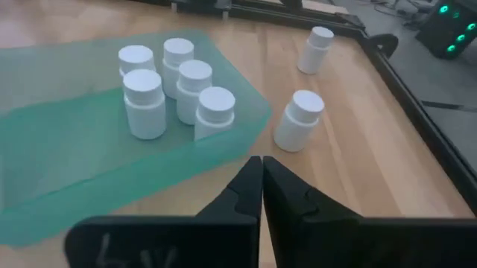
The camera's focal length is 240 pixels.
Measure longest side of the bottle near (x=300, y=117). Measure in millimeters. Answer in JSON.

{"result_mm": 76}

will need to grip the round white cap near (x=141, y=80), how wide is it
Measure in millimeters. Answer in JSON.

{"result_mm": 35}

What's the minimum gripper opening that fits around the bottle near (x=300, y=117)? Measure in millimeters. Answer in JSON.

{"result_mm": 36}

Quick one: depth of the round white cap near (x=141, y=80)? Measure in millimeters. Answer in JSON.

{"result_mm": 238}

